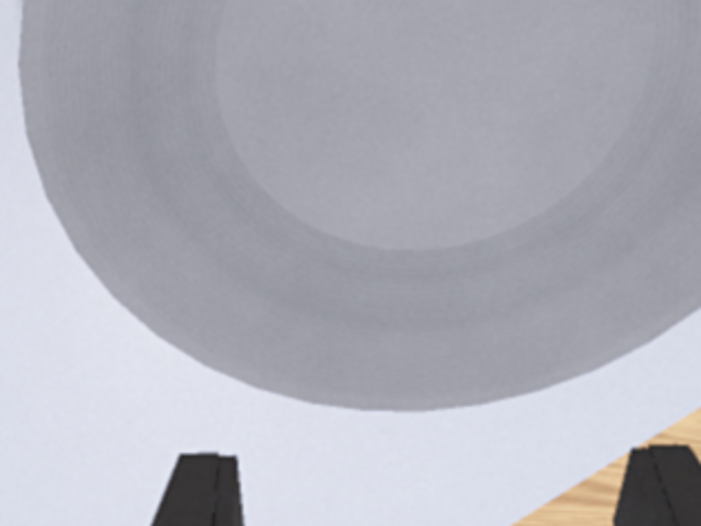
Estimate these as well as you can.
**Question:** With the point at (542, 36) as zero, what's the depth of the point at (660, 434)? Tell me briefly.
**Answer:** My estimate is 8.2 cm.

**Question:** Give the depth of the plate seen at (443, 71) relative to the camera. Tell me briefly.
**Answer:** Close to 20.6 cm.

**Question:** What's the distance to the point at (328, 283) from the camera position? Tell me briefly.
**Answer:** Close to 23.0 cm.

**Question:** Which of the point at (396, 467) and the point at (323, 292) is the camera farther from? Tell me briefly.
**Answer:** The point at (396, 467), by depth.

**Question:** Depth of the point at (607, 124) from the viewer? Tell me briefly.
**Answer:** Close to 21.7 cm.

